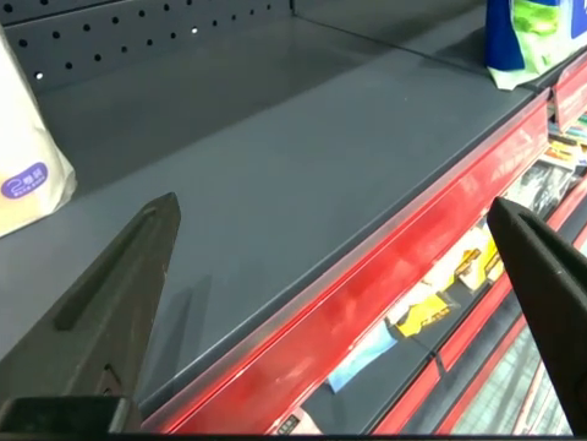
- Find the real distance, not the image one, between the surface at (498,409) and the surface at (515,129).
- 95.5 cm
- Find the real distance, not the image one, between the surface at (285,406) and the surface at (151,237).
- 12.6 cm
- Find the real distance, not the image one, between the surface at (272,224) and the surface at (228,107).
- 13.6 cm
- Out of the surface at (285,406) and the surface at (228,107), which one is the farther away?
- The surface at (228,107)
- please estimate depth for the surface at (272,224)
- 23.4 cm
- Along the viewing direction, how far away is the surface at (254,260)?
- 21.4 cm
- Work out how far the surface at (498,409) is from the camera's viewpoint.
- 98.2 cm
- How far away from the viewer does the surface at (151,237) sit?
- 10.8 cm
